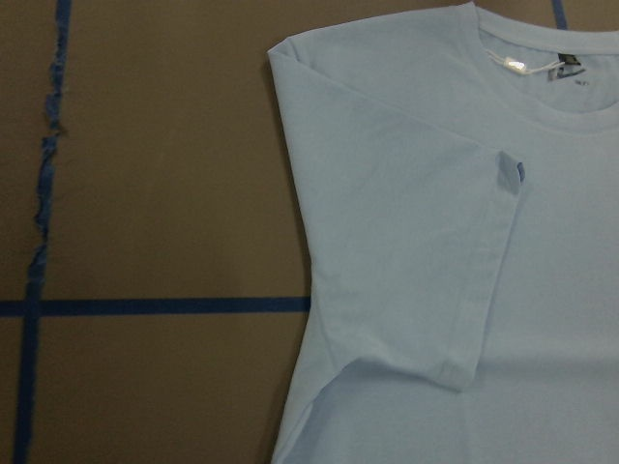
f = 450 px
Which one's nearer, the spot at column 479, row 61 or the spot at column 102, row 307?
=> That's the spot at column 102, row 307.
How far off is the spot at column 362, row 121 from whoever took this picture?
=> It's 33.4 cm away.
The spot at column 322, row 180 from the spot at column 524, row 360, distance?
=> Roughly 18.5 cm in a straight line.
Tell me if the spot at column 524, row 360 is beyond 10 cm from the camera.
=> Yes.
In this picture, how far from the camera is the spot at column 500, row 395?
=> It's about 29.8 cm away.
Find the depth of the spot at column 322, row 180.
=> I'd say 31.5 cm.
